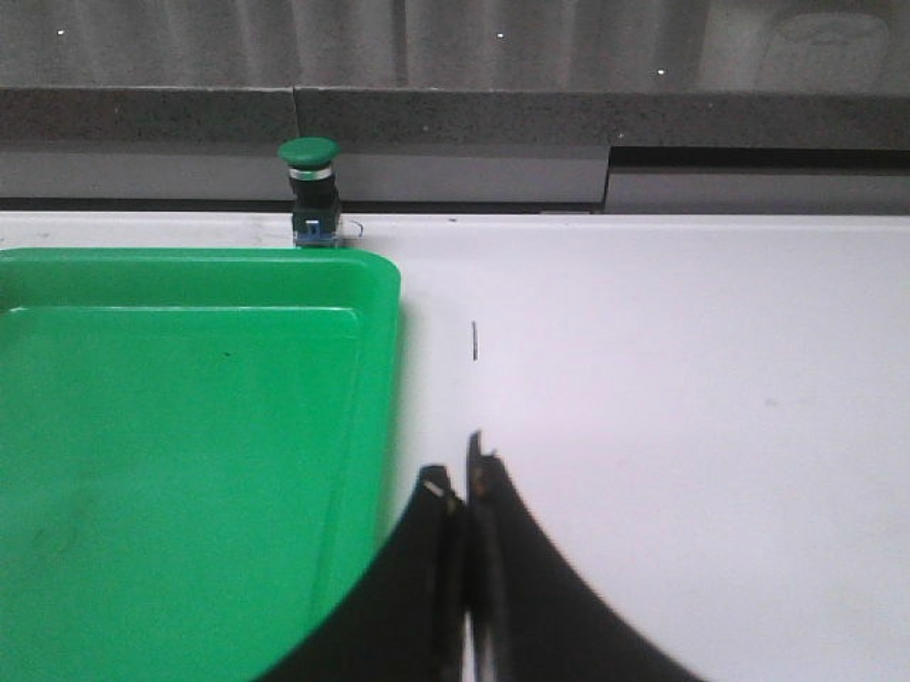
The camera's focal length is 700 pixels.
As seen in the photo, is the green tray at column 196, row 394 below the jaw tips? No.
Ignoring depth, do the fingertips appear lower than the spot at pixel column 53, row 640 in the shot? No.
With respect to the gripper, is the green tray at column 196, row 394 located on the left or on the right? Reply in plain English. The side of the gripper that the green tray at column 196, row 394 is on is the left.
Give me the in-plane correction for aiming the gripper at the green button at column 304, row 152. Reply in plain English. The alignment correction needed for the green button at column 304, row 152 in the gripper frame is 3.8 inches to the left and 0.7 inches up.
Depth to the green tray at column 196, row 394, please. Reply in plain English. The camera sees the green tray at column 196, row 394 at a depth of 14.1 inches.
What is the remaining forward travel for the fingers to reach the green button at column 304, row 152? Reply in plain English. The along-axis distance from the fingertips to the green button at column 304, row 152 works out to 13.8 inches.
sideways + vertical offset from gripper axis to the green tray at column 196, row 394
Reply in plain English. In gripper coordinates, pointing the fingers straight at the green tray at column 196, row 394 calls for a shift of 5.3 inches to the left and 3.5 inches down.
